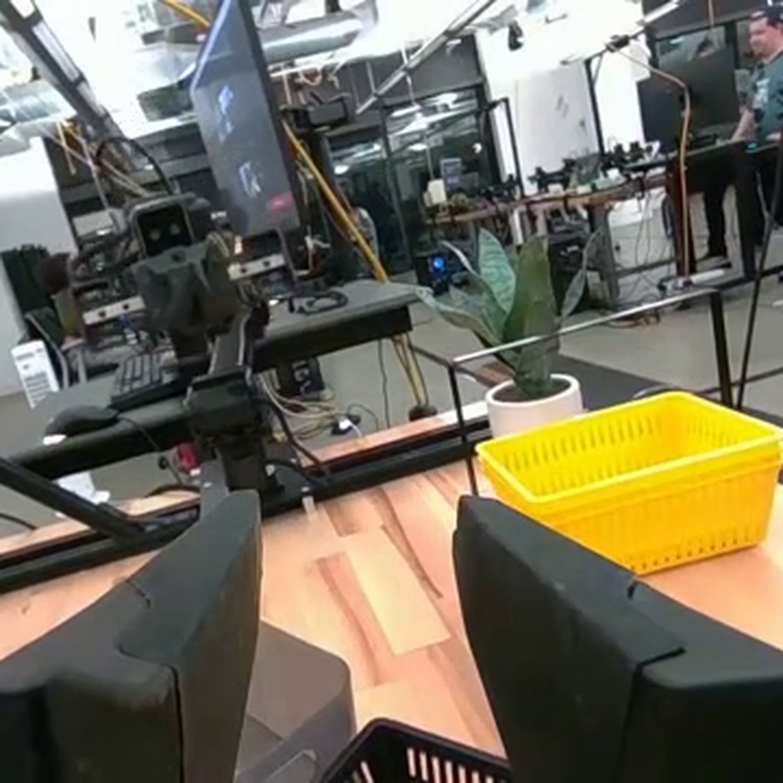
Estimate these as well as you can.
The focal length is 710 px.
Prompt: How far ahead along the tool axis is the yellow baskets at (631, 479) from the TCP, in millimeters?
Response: 263 millimeters.

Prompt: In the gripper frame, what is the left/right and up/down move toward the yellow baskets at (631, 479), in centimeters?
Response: Right: 17.7 centimeters and down: 13.1 centimeters.

